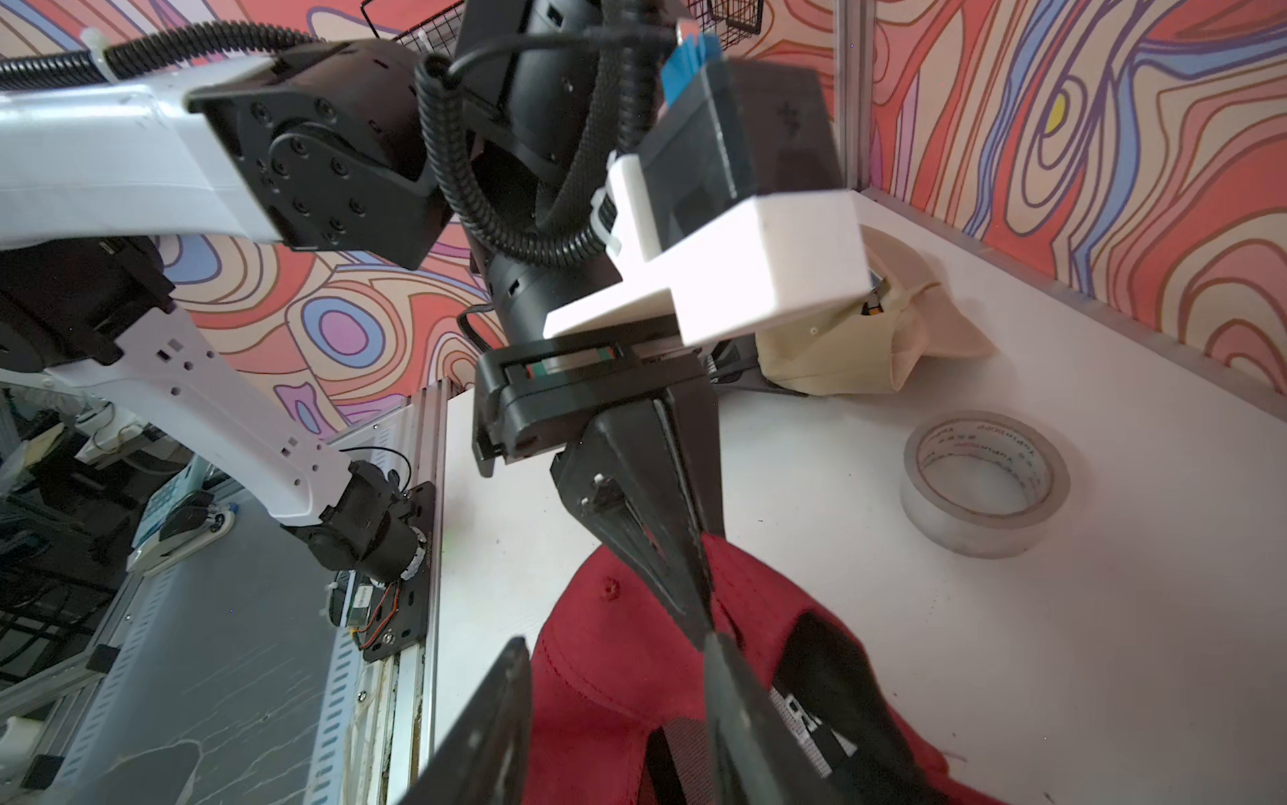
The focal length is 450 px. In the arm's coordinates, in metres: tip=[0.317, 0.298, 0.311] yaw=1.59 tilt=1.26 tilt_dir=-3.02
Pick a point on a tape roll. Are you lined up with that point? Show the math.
Tape roll: at (989, 437)
Spot straight below the gripper: below the image
Error right in the image ≈ 0.234 m
Error up in the image ≈ 0.215 m
Image right, in the arm's axes = (cos(yaw), sin(yaw)) = (cos(1.59), sin(1.59)) = (-0.019, 1.000)
Image up, in the arm's axes = (-sin(yaw), cos(yaw)) = (-1.000, -0.019)
Move = error right × image right + error up × image up = 0.234 × (-0.019, 1.000) + 0.215 × (-1.000, -0.019) = (-0.219, 0.230) m
New position = tip + move = (0.317, 0.298) + (-0.219, 0.230) = (0.098, 0.528) m
Length of the move = √((-0.219)² + 0.230²) = 0.318 m
Lined up (within 0.02 m)? 0.318 ≥ 0.02, so no
